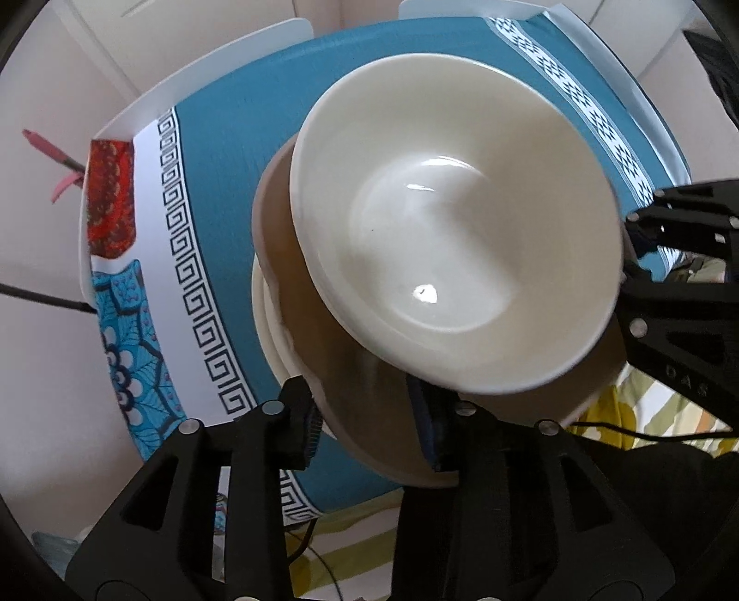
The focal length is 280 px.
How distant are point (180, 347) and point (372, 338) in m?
0.16

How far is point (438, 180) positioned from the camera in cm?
14.0

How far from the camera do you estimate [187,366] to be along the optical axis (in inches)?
6.31

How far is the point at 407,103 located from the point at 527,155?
0.203 feet

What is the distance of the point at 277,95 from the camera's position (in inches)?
7.76

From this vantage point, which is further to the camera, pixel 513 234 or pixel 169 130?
pixel 169 130

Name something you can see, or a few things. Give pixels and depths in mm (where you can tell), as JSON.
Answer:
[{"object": "top bowl", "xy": [455, 222], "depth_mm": 139}, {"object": "cream plate", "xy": [270, 333], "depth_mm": 148}, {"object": "brown plate", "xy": [342, 370]}]

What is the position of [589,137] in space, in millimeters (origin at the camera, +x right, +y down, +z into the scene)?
(243, -169, 204)

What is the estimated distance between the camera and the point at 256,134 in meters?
0.19

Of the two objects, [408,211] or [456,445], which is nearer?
[456,445]

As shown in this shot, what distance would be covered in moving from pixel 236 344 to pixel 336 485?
0.11 m

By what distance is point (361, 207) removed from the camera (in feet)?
0.44

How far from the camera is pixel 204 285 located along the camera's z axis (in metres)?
0.17

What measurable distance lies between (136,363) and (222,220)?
0.13 meters

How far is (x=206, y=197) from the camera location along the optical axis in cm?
18.1

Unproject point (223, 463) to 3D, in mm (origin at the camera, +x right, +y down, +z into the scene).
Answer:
(-44, 52, 66)

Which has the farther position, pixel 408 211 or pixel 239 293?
pixel 239 293

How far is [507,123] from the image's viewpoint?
0.10 m
